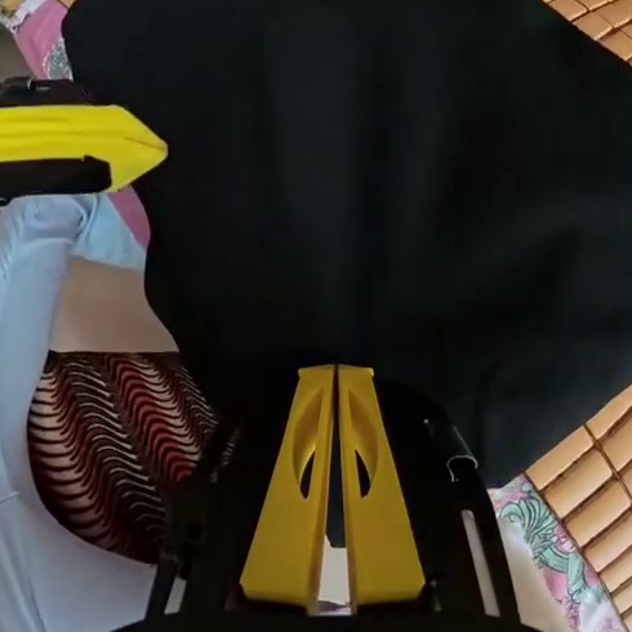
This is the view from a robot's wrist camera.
1. How far does the surface at <29, 323> lie from the point of view of this shot?
29.5 cm
2. Let me check the distance from the surface at <30, 497> to the surface at <377, 546>.
31.8 cm
3. how about the surface at <492, 564>, is it farther than 10 cm from the camera
No
4. the depth at the surface at <30, 497>?
22.2 cm
5. Quick one: depth of the surface at <32, 526>?
19.8 cm
6. For this image, determine the depth of the surface at <377, 546>.
5.9 cm
7. Tell me the distance between the camera and the surface at <394, 562>.
5.5 cm
8. Not the pixel distance, the real one: how far is the surface at <492, 564> from the surface at <382, 533>?
2.3 cm
